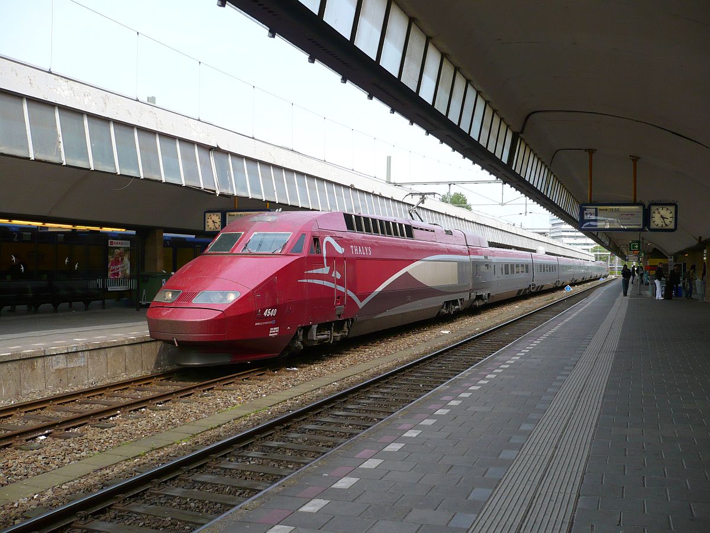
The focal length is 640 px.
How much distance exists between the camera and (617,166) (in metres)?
21.5

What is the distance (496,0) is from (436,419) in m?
5.42

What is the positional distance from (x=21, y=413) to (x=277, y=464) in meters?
4.63

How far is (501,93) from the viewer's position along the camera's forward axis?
45.3 ft

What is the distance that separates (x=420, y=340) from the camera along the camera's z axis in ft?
57.5

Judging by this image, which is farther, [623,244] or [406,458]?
[623,244]

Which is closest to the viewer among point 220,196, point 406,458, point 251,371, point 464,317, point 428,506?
point 428,506

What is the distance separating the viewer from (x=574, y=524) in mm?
4453

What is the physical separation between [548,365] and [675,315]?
14264 millimetres

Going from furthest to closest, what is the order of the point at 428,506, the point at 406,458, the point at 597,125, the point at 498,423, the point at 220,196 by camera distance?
1. the point at 220,196
2. the point at 597,125
3. the point at 498,423
4. the point at 406,458
5. the point at 428,506

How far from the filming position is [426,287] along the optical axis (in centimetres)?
1927

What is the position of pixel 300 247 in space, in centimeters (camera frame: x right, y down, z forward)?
(-105, -36, 1234)

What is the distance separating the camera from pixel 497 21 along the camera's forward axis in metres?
9.05

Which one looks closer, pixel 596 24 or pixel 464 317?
pixel 596 24

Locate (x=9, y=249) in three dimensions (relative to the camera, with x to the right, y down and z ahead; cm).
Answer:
(-1015, -51, 1866)

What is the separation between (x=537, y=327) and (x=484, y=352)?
5841 millimetres

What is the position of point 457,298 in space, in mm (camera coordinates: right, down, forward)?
(3654, 1133, 22766)

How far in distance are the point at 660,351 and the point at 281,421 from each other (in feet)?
31.5

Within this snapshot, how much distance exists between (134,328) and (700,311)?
2204 centimetres

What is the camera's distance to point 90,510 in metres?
5.09

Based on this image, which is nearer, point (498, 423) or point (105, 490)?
point (105, 490)

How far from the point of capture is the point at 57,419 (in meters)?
8.34

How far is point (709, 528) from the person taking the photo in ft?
14.3
